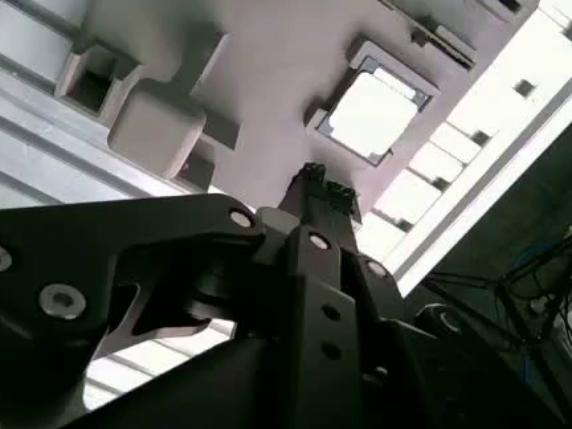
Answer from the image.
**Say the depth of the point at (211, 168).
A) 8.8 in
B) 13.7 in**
B)

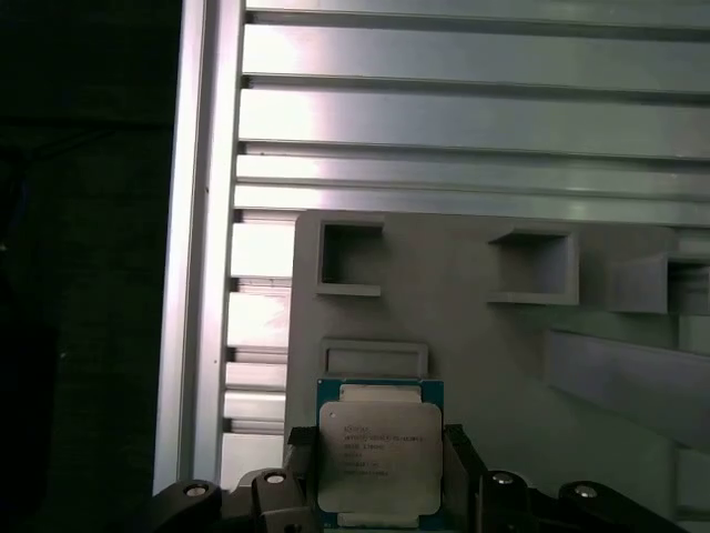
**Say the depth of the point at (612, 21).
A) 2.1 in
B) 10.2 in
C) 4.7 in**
B)

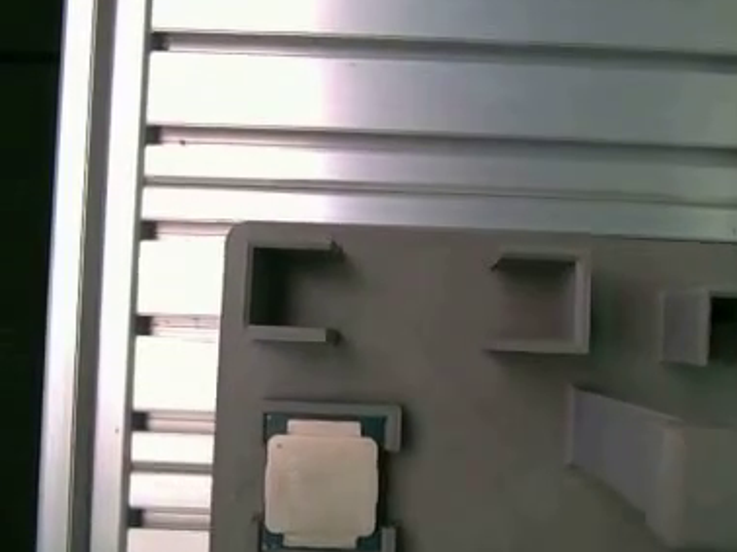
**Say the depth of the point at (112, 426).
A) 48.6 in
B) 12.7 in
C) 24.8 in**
B)

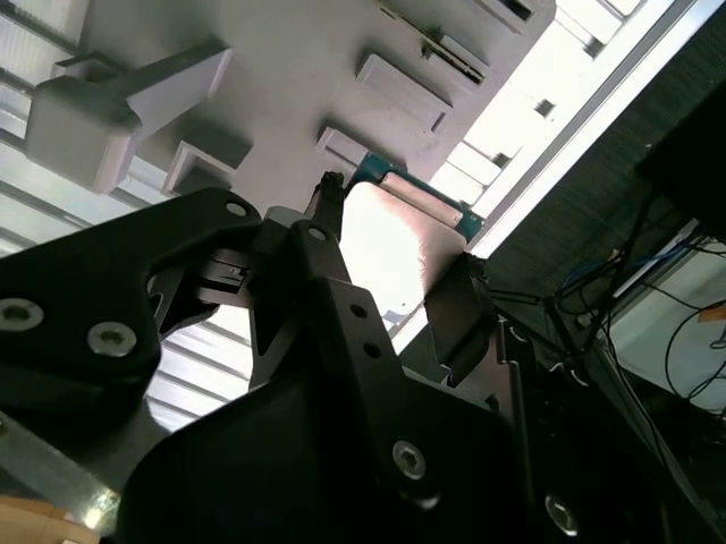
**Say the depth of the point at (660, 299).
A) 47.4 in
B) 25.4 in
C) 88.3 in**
A)

